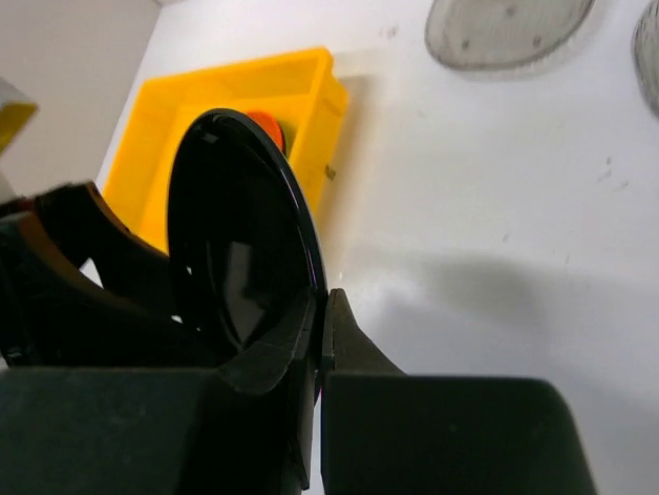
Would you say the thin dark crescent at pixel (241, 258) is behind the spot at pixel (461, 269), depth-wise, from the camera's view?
no
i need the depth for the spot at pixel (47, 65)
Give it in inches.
27.1in
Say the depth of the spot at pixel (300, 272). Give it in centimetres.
17.1cm
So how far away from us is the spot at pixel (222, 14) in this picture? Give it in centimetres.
66.7cm
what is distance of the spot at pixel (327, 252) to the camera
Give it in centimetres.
41.7cm
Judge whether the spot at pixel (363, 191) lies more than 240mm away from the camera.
yes
